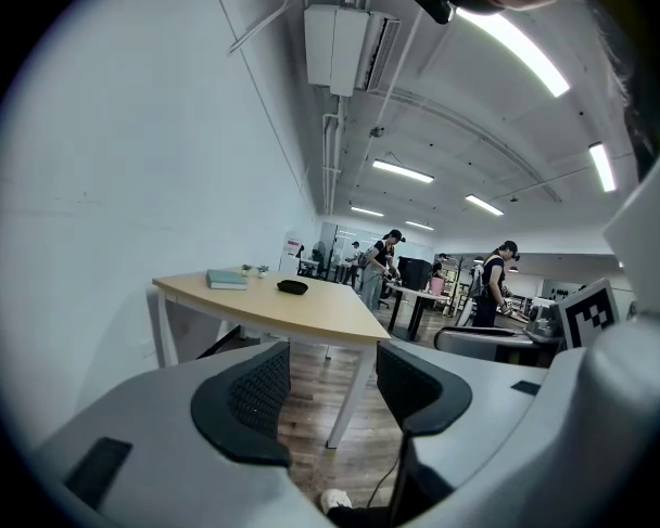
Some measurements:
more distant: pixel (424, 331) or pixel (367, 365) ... pixel (424, 331)
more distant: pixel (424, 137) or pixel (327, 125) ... pixel (424, 137)
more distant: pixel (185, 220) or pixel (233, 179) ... pixel (233, 179)
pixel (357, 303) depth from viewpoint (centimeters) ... 98.7
